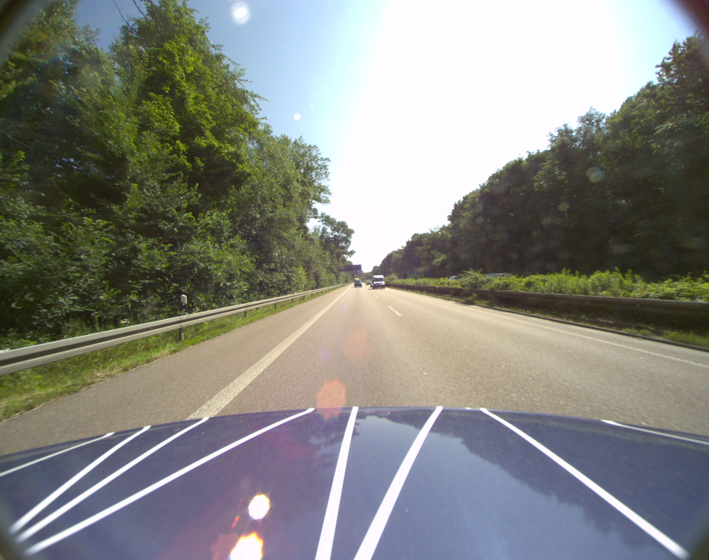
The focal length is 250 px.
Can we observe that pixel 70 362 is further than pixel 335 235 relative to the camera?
No

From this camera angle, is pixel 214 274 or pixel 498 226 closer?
pixel 214 274

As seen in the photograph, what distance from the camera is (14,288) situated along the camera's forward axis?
14.5ft

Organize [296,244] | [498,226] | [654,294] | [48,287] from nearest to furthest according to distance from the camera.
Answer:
[48,287], [654,294], [296,244], [498,226]

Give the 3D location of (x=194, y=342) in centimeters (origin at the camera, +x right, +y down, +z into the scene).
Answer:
(-483, 179, 745)

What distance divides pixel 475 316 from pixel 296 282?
1739 centimetres

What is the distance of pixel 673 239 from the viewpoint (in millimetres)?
18761

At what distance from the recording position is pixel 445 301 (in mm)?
17218

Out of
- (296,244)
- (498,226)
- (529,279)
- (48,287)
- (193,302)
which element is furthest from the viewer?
(498,226)

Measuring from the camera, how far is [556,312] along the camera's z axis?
9.24 metres

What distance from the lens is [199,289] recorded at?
9676 mm

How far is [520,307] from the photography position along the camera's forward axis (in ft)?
36.5

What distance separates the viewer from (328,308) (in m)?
16.0

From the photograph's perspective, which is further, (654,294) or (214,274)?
(214,274)

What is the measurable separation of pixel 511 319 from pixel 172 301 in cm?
1206

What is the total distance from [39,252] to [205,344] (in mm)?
3776

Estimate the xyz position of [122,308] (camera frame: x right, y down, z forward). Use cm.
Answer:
(-658, 72, 703)

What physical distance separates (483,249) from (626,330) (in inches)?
1648

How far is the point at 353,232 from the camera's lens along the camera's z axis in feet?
251

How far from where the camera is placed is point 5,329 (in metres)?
4.49

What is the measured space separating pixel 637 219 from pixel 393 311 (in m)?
25.6

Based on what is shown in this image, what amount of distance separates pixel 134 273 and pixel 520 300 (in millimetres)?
13793

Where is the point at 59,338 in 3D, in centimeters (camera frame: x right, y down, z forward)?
(-698, 132, 586)
